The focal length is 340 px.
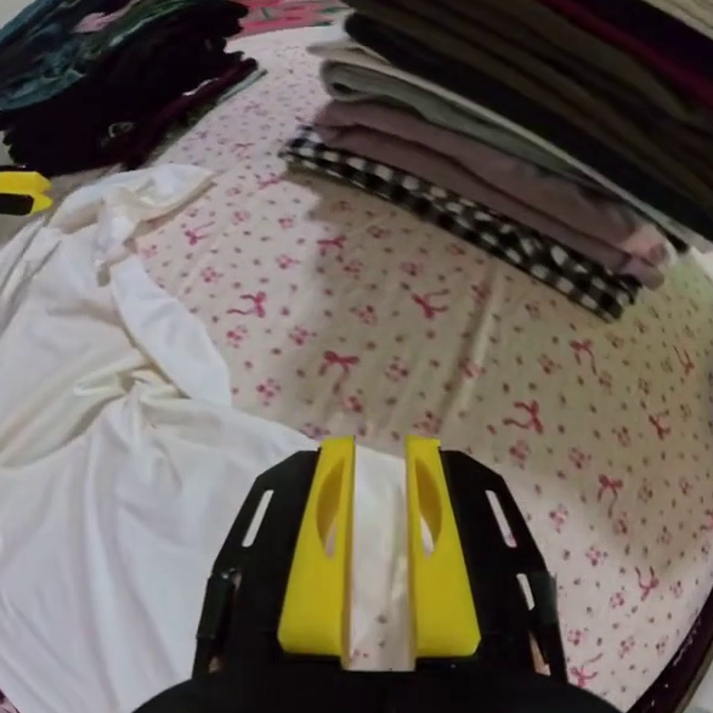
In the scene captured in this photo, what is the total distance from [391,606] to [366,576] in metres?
0.024

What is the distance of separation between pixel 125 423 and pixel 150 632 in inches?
5.74

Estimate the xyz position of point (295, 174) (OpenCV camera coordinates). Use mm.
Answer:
(-56, -172, 301)

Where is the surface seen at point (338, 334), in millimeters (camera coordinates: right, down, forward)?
(-12, -15, 229)

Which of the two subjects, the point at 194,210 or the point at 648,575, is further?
the point at 194,210

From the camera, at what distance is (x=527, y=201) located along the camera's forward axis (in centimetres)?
21.2

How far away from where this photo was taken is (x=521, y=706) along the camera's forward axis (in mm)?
29

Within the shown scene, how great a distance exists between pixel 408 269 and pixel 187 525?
232 millimetres

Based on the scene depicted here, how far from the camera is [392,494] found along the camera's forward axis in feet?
0.609

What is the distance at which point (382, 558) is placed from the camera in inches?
6.70

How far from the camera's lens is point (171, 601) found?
0.160 metres

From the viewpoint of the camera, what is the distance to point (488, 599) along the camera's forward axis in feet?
0.176

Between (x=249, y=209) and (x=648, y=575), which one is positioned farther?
(x=249, y=209)

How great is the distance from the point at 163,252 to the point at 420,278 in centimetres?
21.6

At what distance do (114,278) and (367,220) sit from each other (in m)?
0.223

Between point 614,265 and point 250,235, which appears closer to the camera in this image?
point 614,265

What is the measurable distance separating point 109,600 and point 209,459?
0.431 ft

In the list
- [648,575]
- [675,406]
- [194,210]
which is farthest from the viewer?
[194,210]

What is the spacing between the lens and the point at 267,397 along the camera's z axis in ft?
0.698

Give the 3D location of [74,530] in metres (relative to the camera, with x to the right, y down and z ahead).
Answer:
(-0.213, 0.111, 0.179)

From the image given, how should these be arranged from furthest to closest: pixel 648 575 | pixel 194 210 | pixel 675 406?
pixel 194 210
pixel 675 406
pixel 648 575

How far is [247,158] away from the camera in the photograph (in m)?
0.317

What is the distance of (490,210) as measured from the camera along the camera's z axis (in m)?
0.239
